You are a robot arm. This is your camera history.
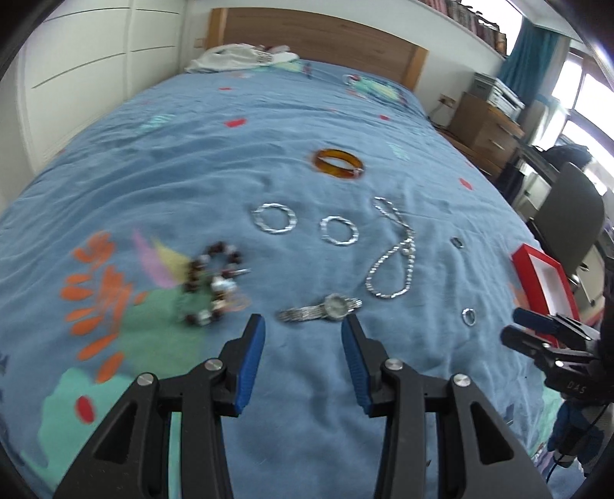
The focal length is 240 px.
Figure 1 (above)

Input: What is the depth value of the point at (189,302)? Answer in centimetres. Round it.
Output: 17 cm
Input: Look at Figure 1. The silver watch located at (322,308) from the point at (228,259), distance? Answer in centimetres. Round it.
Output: 9 cm
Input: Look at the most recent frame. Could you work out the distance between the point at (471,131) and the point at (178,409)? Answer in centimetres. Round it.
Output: 205 cm
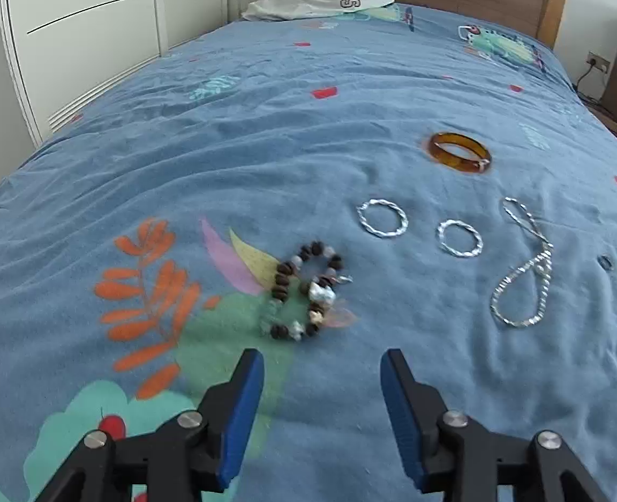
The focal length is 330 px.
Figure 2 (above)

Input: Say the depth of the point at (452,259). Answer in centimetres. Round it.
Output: 24 cm
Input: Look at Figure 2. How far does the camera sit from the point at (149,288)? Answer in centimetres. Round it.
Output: 22 cm
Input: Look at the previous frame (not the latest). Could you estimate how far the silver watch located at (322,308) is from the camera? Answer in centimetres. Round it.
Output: 19 cm
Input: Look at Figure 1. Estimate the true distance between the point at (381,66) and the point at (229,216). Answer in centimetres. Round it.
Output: 174 cm
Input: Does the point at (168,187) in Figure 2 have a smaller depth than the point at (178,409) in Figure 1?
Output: no
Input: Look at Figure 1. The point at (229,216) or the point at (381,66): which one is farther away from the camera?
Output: the point at (381,66)
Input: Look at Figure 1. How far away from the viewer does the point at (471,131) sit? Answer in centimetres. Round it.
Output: 126 cm
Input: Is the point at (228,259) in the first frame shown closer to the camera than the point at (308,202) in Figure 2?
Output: yes
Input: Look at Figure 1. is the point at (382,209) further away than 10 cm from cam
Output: yes
